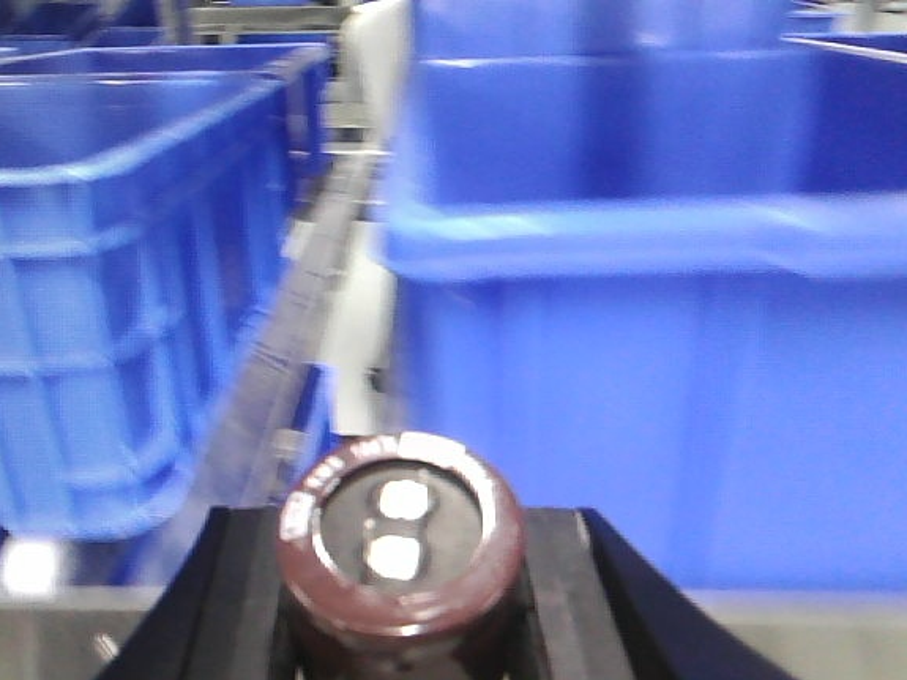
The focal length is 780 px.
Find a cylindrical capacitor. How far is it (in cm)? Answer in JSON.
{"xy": [399, 548], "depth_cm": 8.8}
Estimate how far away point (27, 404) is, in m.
0.333
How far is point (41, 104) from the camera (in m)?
0.652
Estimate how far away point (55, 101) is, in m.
0.651
